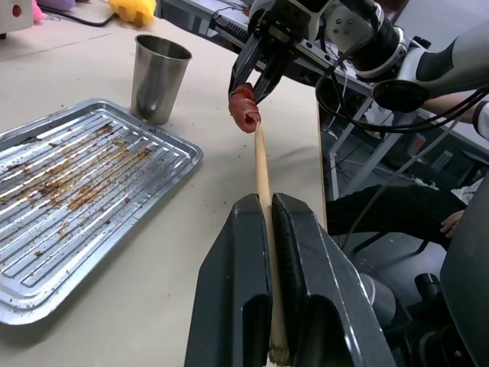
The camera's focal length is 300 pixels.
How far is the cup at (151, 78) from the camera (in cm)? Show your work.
Actual span: about 5.1 cm
Edge pixels: (134, 72), (179, 88)
Apparent span = sqrt((179 - 134)^2 + (88 - 72)^2) = 48 px
Depth = focal length * actual span / apparent span = 300 * 5.1 / 48 = 31.9 cm
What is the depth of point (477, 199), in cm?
28.7
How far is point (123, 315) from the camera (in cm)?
18.7
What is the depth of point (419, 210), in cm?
97.8
